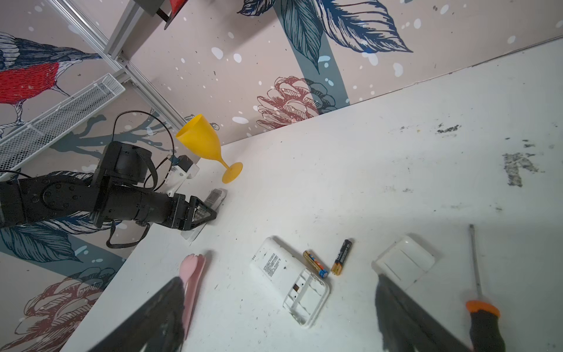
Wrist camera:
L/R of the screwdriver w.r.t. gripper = Right.
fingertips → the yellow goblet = 17.2 inches.
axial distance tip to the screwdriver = 0.7 inches.
